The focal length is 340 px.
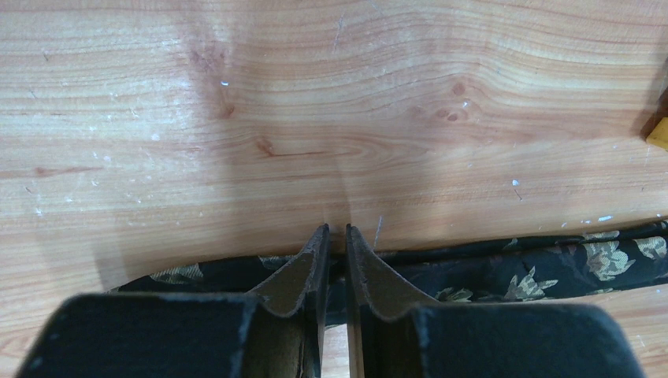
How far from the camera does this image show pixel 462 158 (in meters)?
0.15

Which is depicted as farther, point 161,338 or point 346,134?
point 346,134

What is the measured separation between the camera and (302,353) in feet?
0.17

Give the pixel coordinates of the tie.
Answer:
[513,268]

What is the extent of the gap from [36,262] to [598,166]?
0.826ft

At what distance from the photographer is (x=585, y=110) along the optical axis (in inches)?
5.92

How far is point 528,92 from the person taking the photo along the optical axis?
140 mm

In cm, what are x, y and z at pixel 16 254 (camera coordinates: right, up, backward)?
(-12.3, -2.4, -12.7)

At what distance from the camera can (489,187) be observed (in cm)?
15.9

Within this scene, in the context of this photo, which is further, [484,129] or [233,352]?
[484,129]

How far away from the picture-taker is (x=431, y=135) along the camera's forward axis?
0.460 ft

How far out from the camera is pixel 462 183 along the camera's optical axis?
0.15 metres

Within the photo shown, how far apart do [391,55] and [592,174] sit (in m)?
0.12

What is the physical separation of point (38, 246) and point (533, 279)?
0.744 ft

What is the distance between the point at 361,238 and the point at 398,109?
52 mm

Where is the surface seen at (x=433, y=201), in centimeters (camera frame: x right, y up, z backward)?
(4.3, -0.5, -15.7)

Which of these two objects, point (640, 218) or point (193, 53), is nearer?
point (193, 53)

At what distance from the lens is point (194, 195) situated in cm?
13.1
